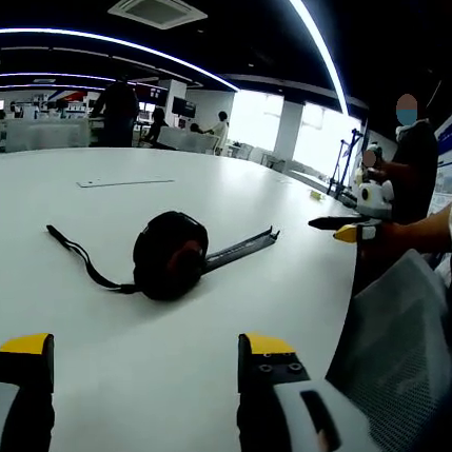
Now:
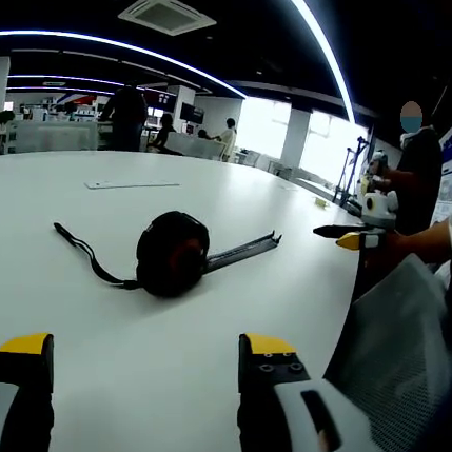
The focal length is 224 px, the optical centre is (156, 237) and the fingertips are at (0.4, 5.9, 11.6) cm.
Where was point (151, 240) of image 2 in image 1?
[147, 243]
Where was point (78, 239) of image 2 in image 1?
[72, 242]
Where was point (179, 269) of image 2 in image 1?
[177, 271]
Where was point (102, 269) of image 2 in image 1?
[98, 273]
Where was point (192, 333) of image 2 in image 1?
[192, 336]
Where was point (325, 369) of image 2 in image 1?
[326, 370]
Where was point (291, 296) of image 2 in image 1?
[290, 293]
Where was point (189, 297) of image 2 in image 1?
[188, 299]
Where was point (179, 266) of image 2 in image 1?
[178, 269]
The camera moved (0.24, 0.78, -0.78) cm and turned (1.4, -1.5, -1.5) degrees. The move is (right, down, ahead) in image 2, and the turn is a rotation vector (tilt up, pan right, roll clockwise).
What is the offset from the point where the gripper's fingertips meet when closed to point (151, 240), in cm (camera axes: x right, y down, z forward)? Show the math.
Same point in image 1: (147, 243)
Lens distortion: small
Without the rotation = (147, 243) rotated by (-1.4, 1.5, 1.5) degrees = (153, 248)
Shift in y = 248 − 240 = 8 px, too small to triangulate
Depth by eye ≈ 23.5 cm
Right of the camera = (x − centre x) × depth / focal length = (151 − 156) × 23.5 / 224 = -0.5 cm
Down from the camera = (y − centre y) × depth / focal length = (240 − 237) × 23.5 / 224 = 0.3 cm
From the fingertips = (right, down, depth) − fingertips = (-0.5, 0.3, 23.5) − (0.4, 5.9, 11.6) = (-0.9, -5.6, 11.9) cm
Between the fingers? no
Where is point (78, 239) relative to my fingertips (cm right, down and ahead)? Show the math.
Same point in image 1: (72, 242)
Lens distortion: small
Without the rotation = (72, 242) rotated by (-1.4, 1.5, 1.5) degrees = (78, 245)
Shift in y = 245 − 239 = 6 px, too small to triangulate
Depth by eye ≈ 30.3 cm
Right of the camera ≈ -11.0 cm
Down from the camera ≈ 0.3 cm
From the fingertips = (right, down, depth) − fingertips = (-11.0, 0.3, 30.3) − (0.4, 5.9, 11.6) = (-11.4, -5.6, 18.7) cm
Between the fingers? no
